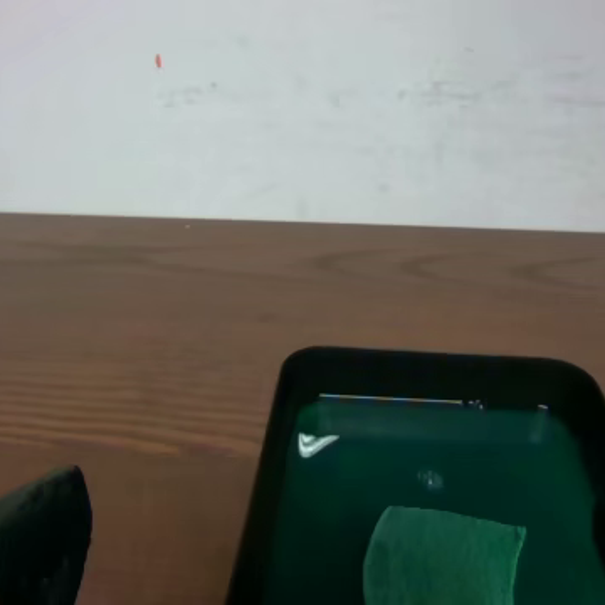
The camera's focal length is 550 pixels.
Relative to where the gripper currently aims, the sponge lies 46 millimeters to the right and 128 millimeters down.
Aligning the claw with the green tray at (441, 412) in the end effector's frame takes 62 millimeters to the right and 143 millimeters down.
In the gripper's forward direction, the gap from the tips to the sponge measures 92 millimeters.
